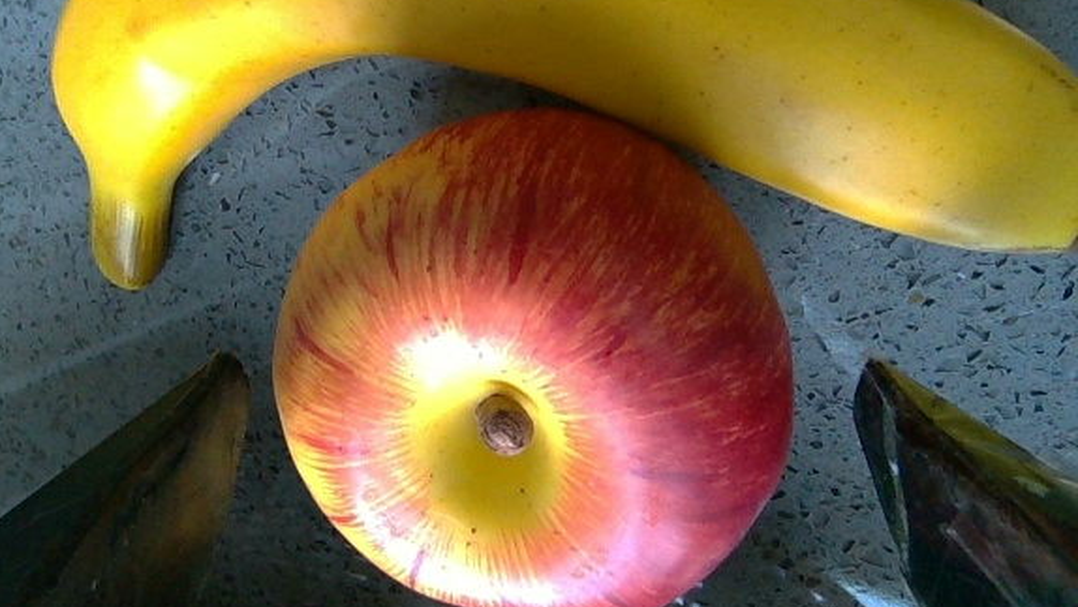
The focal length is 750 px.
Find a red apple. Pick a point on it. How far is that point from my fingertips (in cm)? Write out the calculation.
Where the fingertips would meet: at (542, 381), depth ~ 10.2 cm
Red apple: at (534, 376), depth ~ 8.9 cm
Forward = object depth - fingertip depth = 8.9 - 10.2 = -1.3 cm
Right of the fingertips ~ -0.2 cm
Down from the fingertips ~ -0.3 cm
Straight-line distance = sqrt(forward**2 + right**2 + down**2) = sqrt((-1.3)**2 + (-0.2)**2 + (-0.3)**2) = 1.3 cm
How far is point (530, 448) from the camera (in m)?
0.096
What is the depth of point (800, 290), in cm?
14.2
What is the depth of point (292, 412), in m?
0.099
